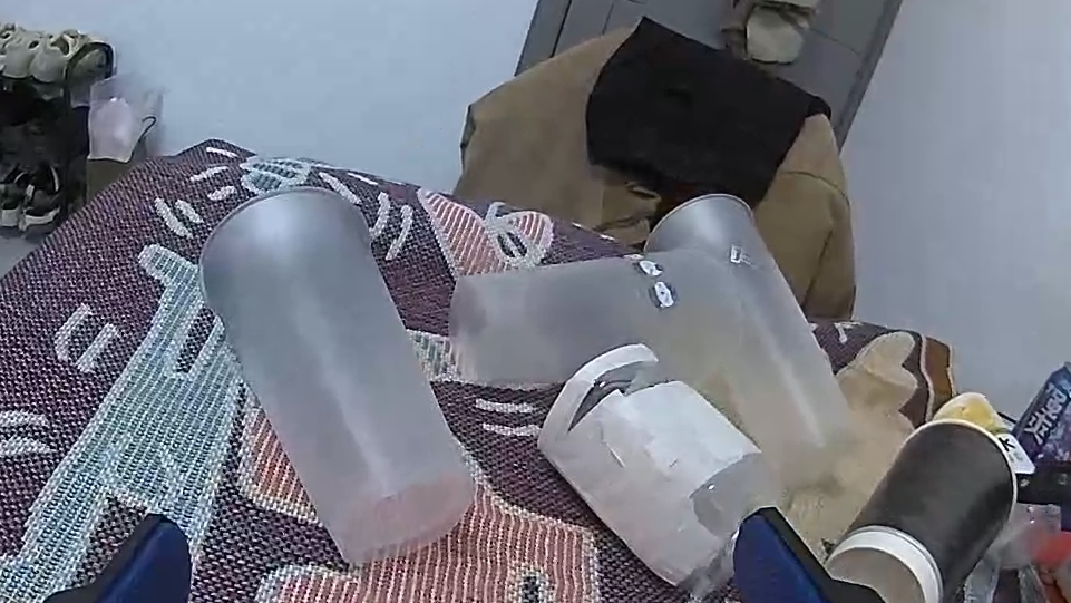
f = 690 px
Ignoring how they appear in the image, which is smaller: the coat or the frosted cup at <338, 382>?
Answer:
the frosted cup
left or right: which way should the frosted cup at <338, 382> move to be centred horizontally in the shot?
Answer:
right
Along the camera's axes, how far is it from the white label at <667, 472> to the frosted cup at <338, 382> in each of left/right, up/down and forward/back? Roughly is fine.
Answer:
left 13 cm, then up 4 cm, then back 1 cm
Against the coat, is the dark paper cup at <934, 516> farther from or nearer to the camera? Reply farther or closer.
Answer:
closer
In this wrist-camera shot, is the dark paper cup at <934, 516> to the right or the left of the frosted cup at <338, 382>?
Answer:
right
